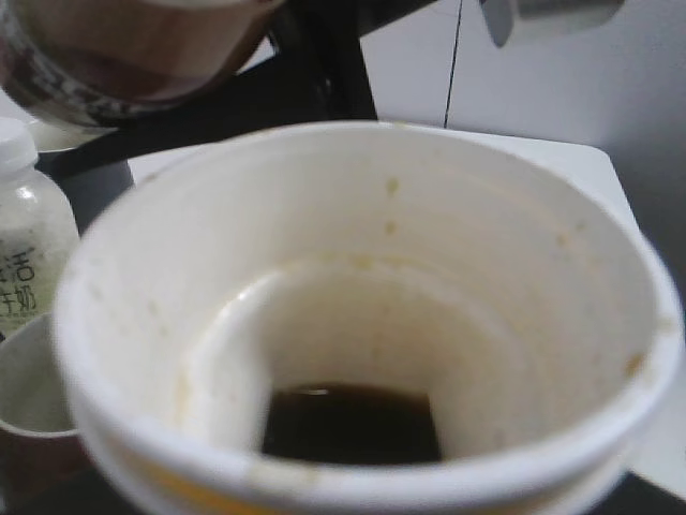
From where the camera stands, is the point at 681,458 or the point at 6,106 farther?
the point at 6,106

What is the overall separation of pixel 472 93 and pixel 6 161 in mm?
525

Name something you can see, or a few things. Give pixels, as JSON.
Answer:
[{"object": "little dark coffee", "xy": [348, 424]}, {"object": "cup", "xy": [363, 323]}]

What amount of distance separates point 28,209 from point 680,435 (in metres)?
0.407

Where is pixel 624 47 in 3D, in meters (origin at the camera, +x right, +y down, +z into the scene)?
(0.305, -0.208, 0.578)

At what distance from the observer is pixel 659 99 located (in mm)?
599

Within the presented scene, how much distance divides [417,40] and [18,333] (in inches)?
21.30

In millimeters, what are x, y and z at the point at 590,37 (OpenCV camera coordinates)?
(268, -220, 578)

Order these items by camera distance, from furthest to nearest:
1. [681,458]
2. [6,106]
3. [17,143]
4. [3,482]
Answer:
[6,106], [681,458], [17,143], [3,482]

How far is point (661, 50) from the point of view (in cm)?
57.1

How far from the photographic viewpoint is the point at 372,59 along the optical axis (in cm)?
65.9

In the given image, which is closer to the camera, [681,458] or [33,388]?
[33,388]

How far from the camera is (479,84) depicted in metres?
0.639

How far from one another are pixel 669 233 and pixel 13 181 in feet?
2.352

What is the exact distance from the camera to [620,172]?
0.656 m

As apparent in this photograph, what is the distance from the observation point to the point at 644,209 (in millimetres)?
674

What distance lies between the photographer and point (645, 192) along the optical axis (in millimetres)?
661

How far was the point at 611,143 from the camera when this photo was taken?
0.638 meters
